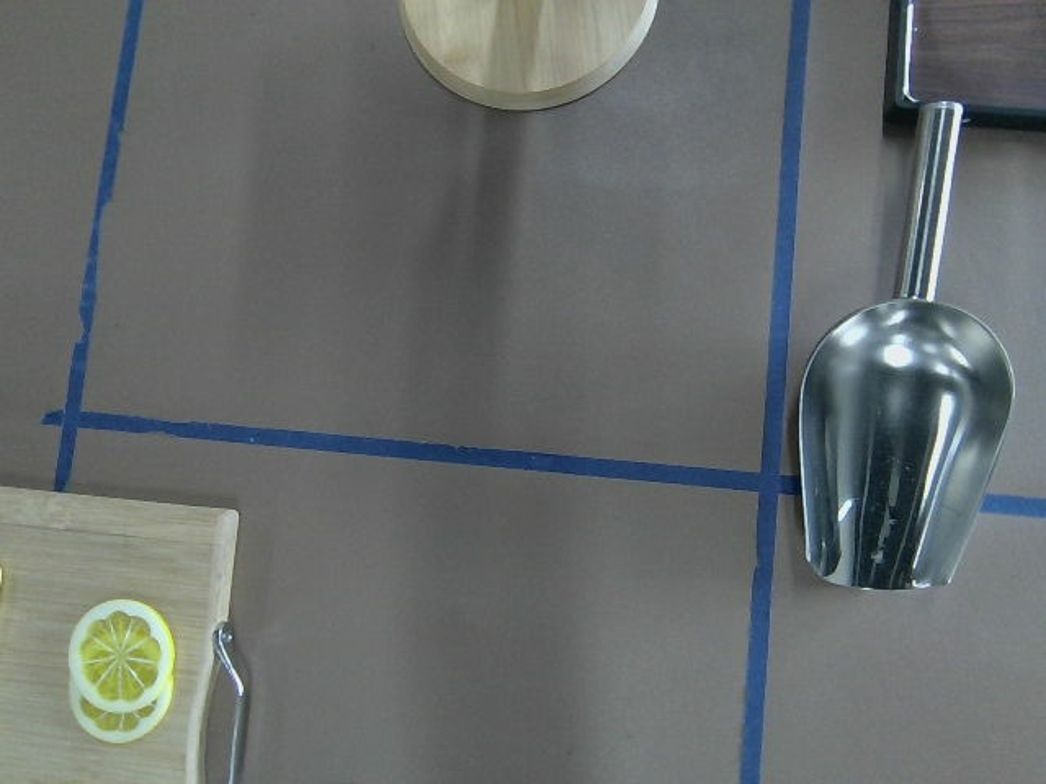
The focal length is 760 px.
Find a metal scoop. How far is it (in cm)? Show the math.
Position in the image: (906, 396)
Edges: (836, 326), (1013, 375)
Apparent size = sqrt((1013 - 836)^2 + (375 - 326)^2) = 184 px
Actual size: about 8.5 cm
Depth = focal length * actual size / apparent size = 760 * 8.5 / 184 = 35.1 cm
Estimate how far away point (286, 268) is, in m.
0.444
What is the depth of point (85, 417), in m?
0.447
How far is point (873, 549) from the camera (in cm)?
38.0
